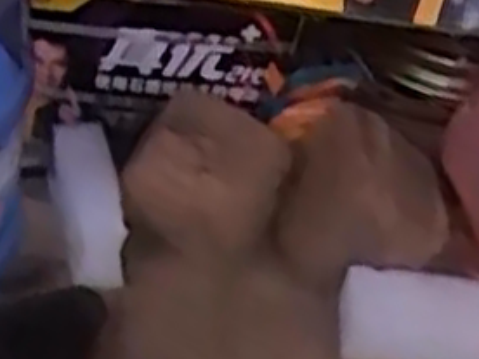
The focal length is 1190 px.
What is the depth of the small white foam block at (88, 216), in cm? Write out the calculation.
Edges: (73, 124), (101, 290)
Real size ≈ 16.0 cm
Apparent size = √((101 − 73)² + (290 − 124)²) = 168 px
Distance = focal length × real size / apparent size = 1190 × 16.0 / 168 = 113.3 cm
